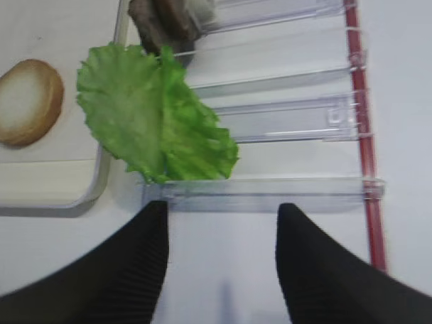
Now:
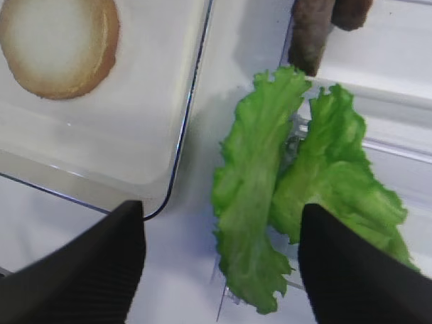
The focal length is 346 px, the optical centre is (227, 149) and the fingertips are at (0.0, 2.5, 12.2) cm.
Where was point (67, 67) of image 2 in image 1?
[25, 118]
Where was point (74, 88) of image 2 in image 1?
[31, 129]
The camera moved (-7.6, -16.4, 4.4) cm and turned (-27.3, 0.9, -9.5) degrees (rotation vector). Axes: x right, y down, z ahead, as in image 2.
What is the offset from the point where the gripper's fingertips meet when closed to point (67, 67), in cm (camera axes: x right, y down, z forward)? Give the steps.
Match in image 1: (25, 118)
Lens distortion: small
Corrected for the turn = (25, 118) rotated by (27.3, -0.9, 9.5) degrees = (-1, -117)
Disparity in y = -117 - 67 = -184 px
Pixels from centre = -117 - 149 = -266 px
Depth = (focal length * move down - pixels from centre * move ahead) / disparity = (346 * (-16.4) - (-266) * 4.4) / (-184) = (-5674.4 - (-1170.4)) / (-184) = -4504 / (-184) = 24.5 cm
Right of the camera ≈ -11.2 cm
Down from the camera ≈ -5.7 cm
From the fingertips = (right, down, depth) - fingertips = (-11.2, -5.7, 24.5) - (0.0, 2.5, 12.2) = (-11.2, -8.2, 12.3) cm
Between the fingers? no
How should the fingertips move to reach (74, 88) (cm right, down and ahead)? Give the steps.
Match in image 1: (31, 129)
Lens distortion: small
Corrected for the turn = (31, 129) rotated by (27.3, -0.9, 9.5) degrees = (8, -99)
Disparity in y = -99 - 88 = -187 px
Pixels from centre = -99 - 149 = -248 px
Depth = (focal length * move down - pixels from centre * move ahead) / disparity = (346 * (-16.4) - (-248) * 4.4) / (-187) = (-5674.4 - (-1091.2)) / (-187) = -4583.2 / (-187) = 24.5 cm
Right of the camera = (x - centre x) * depth / focal length = (74 - 227) * 24.5 / 346 = -10.8 cm
Down from the camera = (y - centre y) * depth / focal length = (88 - 149) * 24.5 / 346 = -4.3 cm
From the fingertips = (right, down, depth) - fingertips = (-10.8, -4.3, 24.5) - (0.0, 2.5, 12.2) = (-10.8, -6.8, 12.3) cm
Between the fingers? no
